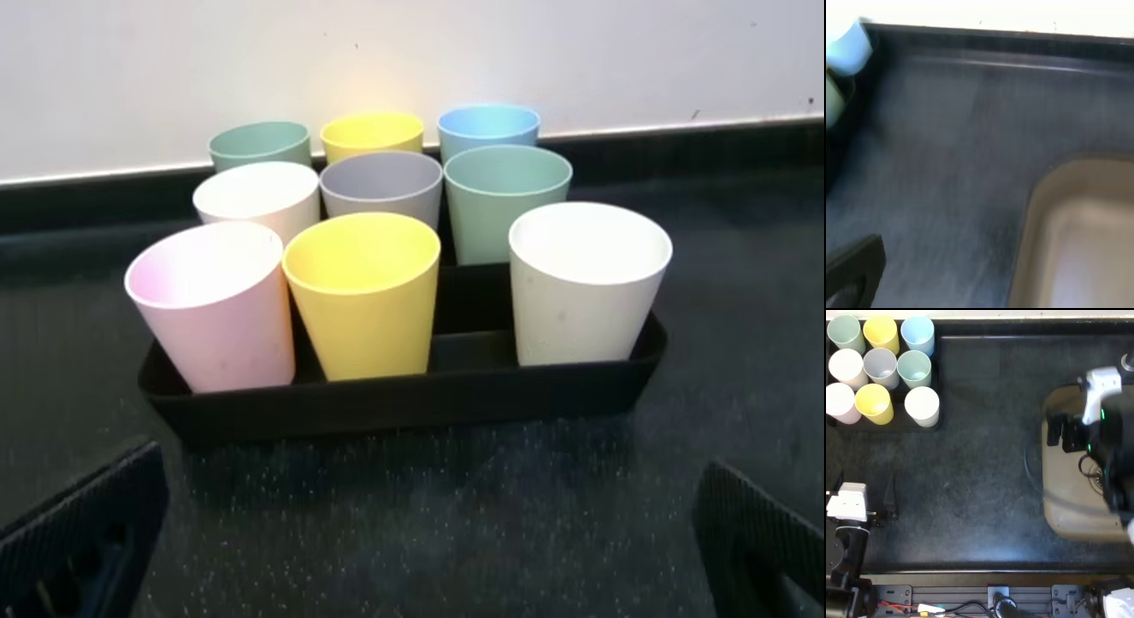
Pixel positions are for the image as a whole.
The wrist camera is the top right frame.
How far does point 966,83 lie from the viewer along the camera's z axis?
40.4 centimetres

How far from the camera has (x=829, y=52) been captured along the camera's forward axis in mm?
384

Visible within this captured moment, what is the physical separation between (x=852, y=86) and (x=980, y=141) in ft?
0.604

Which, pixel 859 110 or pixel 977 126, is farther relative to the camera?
pixel 859 110

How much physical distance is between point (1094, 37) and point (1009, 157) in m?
0.186

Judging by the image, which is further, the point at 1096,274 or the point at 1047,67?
the point at 1047,67

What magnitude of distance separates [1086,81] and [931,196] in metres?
0.250

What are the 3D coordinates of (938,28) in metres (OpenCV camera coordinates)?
(-0.055, -0.171, 0.395)

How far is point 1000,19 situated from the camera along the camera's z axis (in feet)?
1.209

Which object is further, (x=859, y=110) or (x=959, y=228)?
(x=859, y=110)

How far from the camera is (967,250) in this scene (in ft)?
0.998

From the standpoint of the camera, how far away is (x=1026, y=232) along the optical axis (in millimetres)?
303

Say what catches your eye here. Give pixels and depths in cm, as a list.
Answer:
- blue cup (833, 43): 37.7 cm

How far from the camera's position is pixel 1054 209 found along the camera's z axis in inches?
12.16

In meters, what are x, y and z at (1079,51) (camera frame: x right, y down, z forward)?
(0.133, -0.136, 0.359)

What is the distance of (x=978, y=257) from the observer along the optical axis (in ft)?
0.978

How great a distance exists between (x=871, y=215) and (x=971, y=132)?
153mm

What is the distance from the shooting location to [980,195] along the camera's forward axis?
328mm
